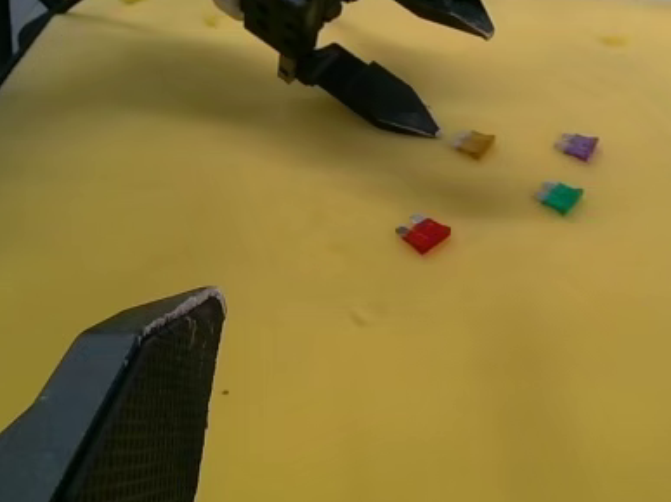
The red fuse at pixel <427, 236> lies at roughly 0.272 m from the camera.
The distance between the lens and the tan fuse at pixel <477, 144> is 0.322 m.
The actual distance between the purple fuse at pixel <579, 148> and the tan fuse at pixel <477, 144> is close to 0.051 m.
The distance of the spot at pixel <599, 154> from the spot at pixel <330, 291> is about 0.162 m.
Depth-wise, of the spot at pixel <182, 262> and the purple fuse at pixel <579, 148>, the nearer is the spot at pixel <182, 262>.
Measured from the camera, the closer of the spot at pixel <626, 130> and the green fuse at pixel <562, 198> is the green fuse at pixel <562, 198>.
